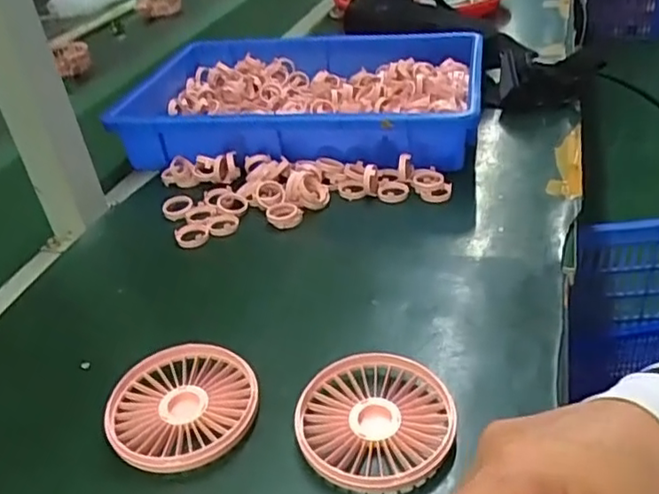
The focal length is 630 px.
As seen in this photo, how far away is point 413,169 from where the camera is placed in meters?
0.57

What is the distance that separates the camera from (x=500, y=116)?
679mm

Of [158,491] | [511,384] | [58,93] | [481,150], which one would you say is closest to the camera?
[158,491]

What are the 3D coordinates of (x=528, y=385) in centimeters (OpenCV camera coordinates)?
(12.0, 8.4, 37.9)

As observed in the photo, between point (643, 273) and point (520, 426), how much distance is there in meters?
0.96

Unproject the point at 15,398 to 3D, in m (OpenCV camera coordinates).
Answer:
(-0.204, 0.099, 0.409)

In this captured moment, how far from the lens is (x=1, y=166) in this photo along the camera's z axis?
0.64 metres

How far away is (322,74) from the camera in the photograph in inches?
28.76

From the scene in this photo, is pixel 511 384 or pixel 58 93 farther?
pixel 58 93

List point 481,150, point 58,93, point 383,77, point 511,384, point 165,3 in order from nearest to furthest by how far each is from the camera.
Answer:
point 511,384
point 58,93
point 481,150
point 383,77
point 165,3

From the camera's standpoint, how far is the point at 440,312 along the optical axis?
431mm

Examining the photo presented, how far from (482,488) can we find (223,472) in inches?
6.30

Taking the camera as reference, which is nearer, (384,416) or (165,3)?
(384,416)

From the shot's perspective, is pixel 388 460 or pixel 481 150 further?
pixel 481 150

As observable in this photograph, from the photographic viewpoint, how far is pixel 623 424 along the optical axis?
25.7 cm

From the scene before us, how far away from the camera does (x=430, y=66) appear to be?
0.70 meters

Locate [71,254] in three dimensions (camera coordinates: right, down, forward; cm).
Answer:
(-21.9, 0.7, 53.4)

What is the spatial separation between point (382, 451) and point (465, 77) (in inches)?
18.07

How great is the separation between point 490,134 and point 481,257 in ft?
0.74

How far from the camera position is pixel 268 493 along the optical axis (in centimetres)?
33.4

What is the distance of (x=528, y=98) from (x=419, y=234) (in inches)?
10.40

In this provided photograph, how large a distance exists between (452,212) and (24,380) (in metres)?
0.35

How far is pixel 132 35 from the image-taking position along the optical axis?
112.3cm
